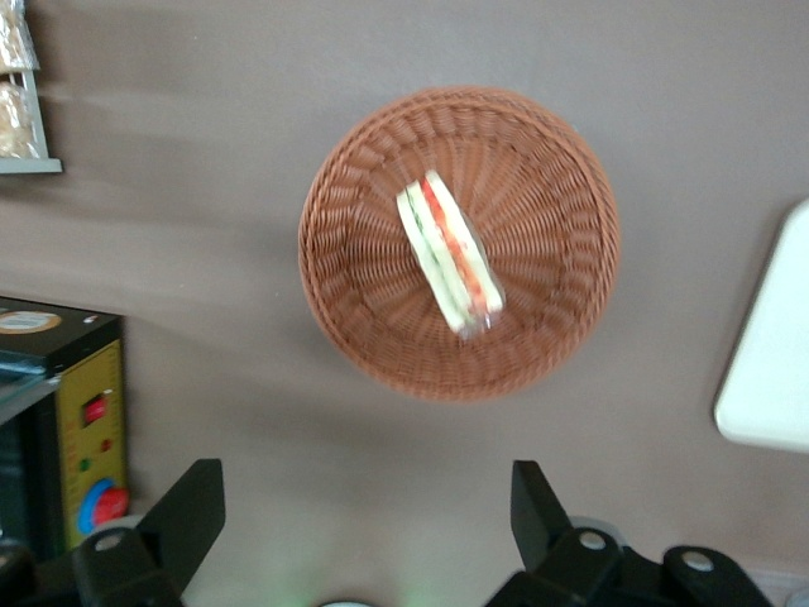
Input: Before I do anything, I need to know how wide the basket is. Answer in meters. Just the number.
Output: 0.291
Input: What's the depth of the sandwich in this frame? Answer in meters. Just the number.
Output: 0.411
